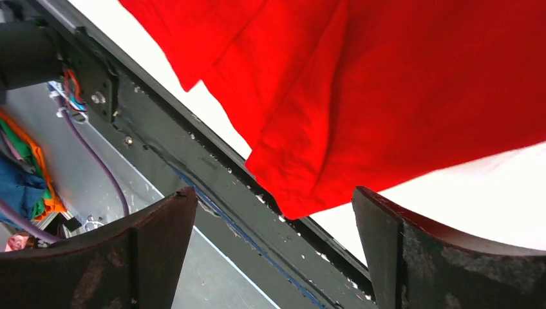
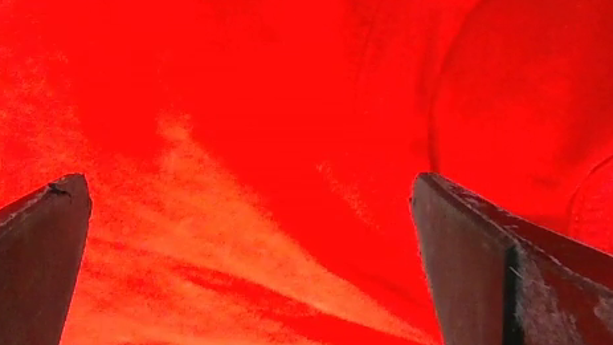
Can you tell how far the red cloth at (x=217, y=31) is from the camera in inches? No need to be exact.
6
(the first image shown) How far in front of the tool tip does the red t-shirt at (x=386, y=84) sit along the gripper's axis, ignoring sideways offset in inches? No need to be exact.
2
